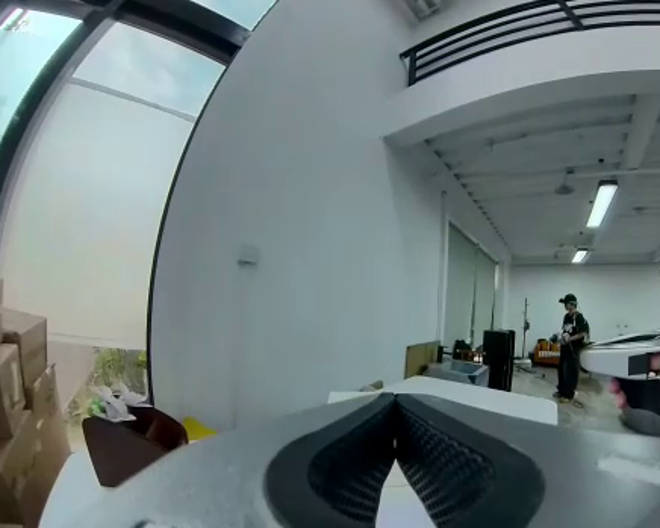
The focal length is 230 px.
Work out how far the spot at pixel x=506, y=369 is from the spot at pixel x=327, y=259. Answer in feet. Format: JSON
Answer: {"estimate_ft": 10.1}
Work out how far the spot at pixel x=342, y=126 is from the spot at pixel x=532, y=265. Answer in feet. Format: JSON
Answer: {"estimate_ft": 16.5}
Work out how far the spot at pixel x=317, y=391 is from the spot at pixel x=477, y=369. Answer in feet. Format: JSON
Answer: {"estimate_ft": 5.0}
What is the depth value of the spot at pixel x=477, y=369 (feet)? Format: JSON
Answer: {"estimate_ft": 5.5}
